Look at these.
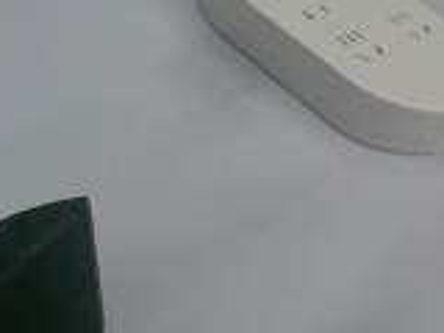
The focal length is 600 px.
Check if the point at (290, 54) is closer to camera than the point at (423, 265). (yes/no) No
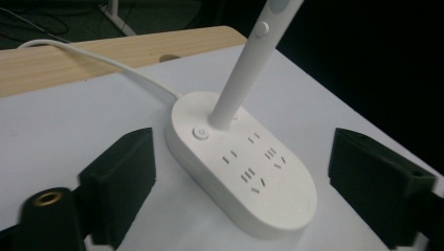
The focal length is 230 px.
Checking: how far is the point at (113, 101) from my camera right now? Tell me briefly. Maybe 249 millimetres.
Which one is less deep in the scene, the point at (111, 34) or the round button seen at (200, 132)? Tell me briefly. The closer one is the round button seen at (200, 132).
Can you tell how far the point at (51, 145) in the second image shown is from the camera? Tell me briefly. Maybe 194 millimetres.
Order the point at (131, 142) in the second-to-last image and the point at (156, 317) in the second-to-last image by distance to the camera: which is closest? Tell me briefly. It's the point at (156, 317) in the second-to-last image.
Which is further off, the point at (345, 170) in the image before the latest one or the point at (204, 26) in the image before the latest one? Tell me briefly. The point at (204, 26) in the image before the latest one is the farther one.
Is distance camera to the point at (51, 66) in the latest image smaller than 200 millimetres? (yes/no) No
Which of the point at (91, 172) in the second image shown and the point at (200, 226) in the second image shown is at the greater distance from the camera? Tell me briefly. The farther one is the point at (200, 226) in the second image shown.
